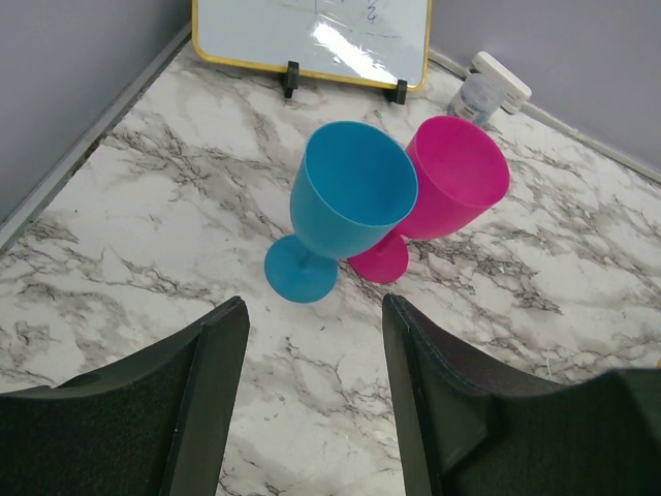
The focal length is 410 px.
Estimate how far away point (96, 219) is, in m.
0.37
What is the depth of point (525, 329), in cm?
46.0
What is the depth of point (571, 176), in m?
0.61
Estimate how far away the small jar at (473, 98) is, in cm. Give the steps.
Real size ~ 5.4 cm
Endpoints: (460, 89), (493, 112)
Apparent size = sqrt((493 - 460)**2 + (112 - 89)**2) = 40 px
Distance = focal length * real size / apparent size = 410 * 5.4 / 40 = 55.4 cm
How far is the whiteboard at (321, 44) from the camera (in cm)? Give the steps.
Real size ~ 29.4 cm
Endpoints: (194, 44), (427, 44)
Apparent size = 427 - 194 = 233 px
Distance = focal length * real size / apparent size = 410 * 29.4 / 233 = 51.7 cm
